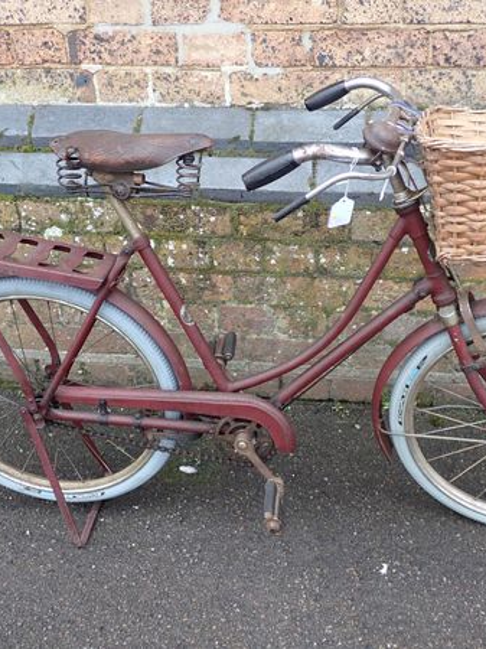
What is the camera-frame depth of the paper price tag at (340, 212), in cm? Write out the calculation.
Opposite edges: (345, 195), (337, 228)
Real size parallel to the image plane: about 8.7 cm
Size in pixels = sqrt((345 - 337)^2 + (228 - 195)^2) = 34 px
Focal length: about 790 px
Distance from the camera = focal length * real size / size in pixels = 790 * 8.7 / 34 = 202.1 cm
